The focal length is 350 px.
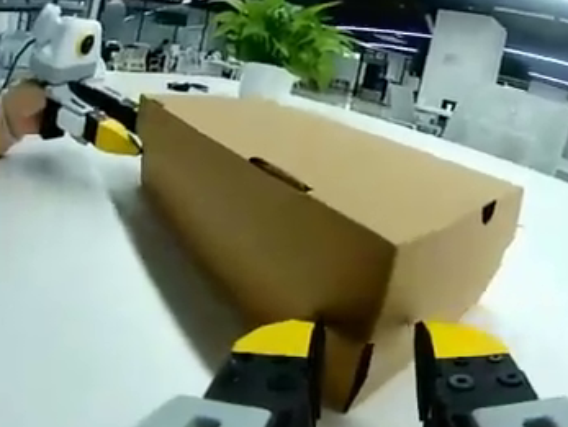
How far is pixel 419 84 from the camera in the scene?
4.240 m

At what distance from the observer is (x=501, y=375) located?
6.5 centimetres

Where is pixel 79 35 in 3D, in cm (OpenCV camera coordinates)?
(-23.3, -17.4, 28.5)

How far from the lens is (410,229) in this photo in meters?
0.103

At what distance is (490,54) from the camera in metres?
3.696

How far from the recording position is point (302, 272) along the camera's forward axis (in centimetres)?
13.0

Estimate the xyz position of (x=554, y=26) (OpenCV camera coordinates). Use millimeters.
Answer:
(3653, -2537, 3107)

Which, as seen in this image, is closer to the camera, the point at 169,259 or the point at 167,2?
the point at 169,259

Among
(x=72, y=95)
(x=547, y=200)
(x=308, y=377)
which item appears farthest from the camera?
(x=547, y=200)

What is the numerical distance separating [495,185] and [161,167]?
0.235 metres

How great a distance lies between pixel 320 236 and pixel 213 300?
0.350 ft

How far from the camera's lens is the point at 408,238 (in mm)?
97

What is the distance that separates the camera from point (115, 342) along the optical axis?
0.150 meters

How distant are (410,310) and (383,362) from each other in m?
0.027

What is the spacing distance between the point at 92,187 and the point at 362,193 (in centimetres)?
27.8

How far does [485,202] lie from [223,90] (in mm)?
1164

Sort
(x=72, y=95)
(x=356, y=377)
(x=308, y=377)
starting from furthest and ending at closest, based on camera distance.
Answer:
(x=72, y=95) → (x=356, y=377) → (x=308, y=377)

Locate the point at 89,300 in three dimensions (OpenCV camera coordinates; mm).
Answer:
(-114, 52, 171)

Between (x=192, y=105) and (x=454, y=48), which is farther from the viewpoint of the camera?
(x=454, y=48)

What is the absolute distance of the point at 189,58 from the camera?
482.1 centimetres

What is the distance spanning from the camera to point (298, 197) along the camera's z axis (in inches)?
4.86

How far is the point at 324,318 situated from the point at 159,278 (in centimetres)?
12.4

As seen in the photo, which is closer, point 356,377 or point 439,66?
point 356,377
